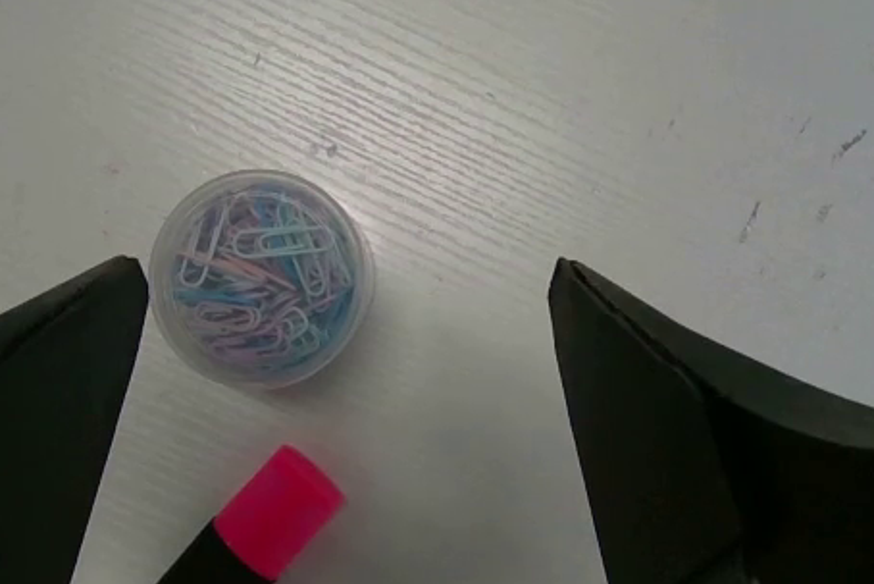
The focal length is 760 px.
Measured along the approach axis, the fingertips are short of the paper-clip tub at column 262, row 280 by 1.2 inches.
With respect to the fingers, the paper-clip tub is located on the left.
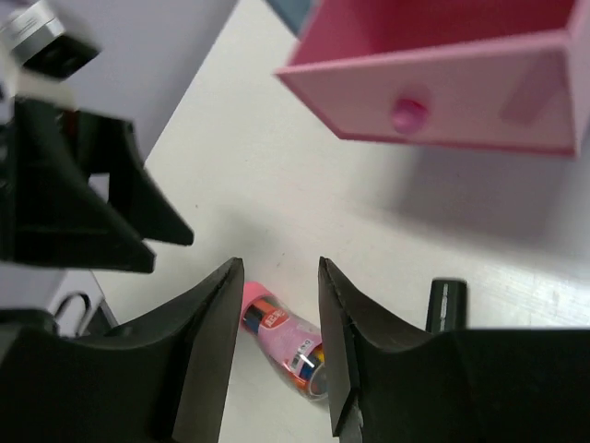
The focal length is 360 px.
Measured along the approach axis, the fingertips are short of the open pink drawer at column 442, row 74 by 2.7 inches.
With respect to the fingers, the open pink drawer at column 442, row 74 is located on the right.
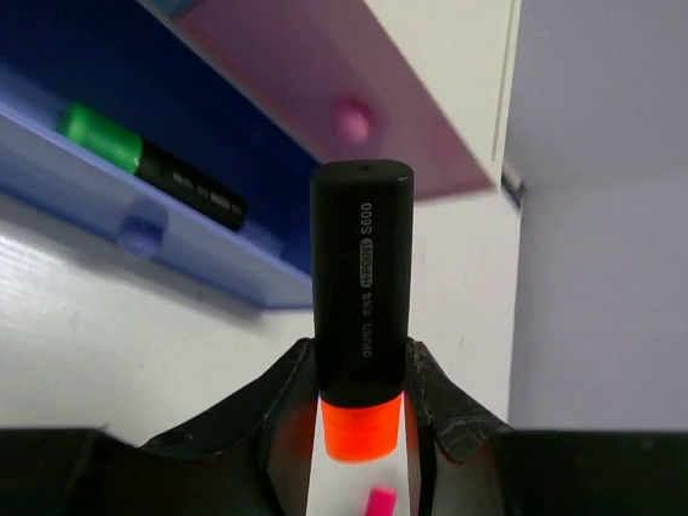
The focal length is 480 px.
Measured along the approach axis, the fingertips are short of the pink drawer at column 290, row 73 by 4.8 inches.
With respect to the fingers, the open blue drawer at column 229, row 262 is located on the left.
